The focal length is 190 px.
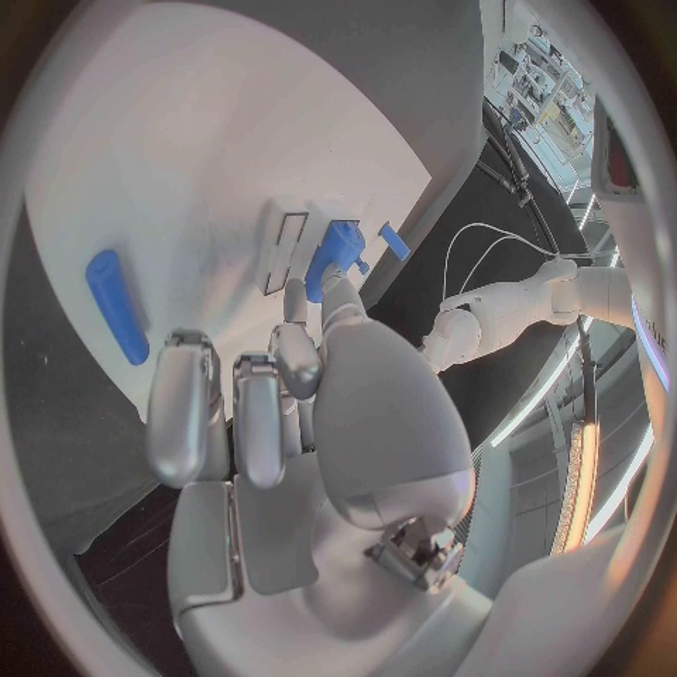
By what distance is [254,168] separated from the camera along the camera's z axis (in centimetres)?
7.1

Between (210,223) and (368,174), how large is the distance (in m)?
0.126

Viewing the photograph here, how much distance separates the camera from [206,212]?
0.225 ft

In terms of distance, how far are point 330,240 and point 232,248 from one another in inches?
2.50

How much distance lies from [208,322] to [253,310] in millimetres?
41

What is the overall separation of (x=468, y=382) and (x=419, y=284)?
0.434m

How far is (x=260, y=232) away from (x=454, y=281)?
0.679m

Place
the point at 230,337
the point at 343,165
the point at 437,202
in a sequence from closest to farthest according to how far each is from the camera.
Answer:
the point at 343,165 < the point at 230,337 < the point at 437,202

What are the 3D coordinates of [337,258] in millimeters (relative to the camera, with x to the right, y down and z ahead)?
(4, -44, 128)

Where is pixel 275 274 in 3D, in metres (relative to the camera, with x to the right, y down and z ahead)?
(-0.038, -0.035, 0.123)

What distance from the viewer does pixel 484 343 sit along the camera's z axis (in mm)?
296

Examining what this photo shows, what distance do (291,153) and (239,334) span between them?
12.4cm

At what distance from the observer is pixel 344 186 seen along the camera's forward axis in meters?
0.128

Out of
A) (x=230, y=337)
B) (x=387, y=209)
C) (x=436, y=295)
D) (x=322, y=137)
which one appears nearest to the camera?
(x=322, y=137)

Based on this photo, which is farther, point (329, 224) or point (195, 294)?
point (329, 224)

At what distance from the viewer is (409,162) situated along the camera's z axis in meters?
0.162

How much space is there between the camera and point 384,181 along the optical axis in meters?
0.158

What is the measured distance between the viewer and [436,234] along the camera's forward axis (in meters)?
0.574

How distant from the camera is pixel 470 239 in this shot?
1.678ft

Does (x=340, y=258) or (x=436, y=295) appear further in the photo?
(x=436, y=295)

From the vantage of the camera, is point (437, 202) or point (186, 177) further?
point (437, 202)

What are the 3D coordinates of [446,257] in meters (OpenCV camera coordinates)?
(0.399, -0.225, 0.569)

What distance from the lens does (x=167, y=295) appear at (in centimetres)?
7.7
